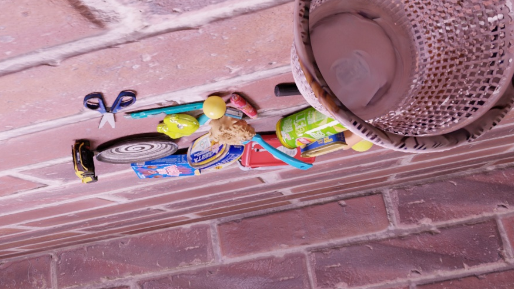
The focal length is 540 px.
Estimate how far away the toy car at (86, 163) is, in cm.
111.5
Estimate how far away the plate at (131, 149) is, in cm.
116.7
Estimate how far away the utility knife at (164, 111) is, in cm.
95.6
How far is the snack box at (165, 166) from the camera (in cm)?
130.3
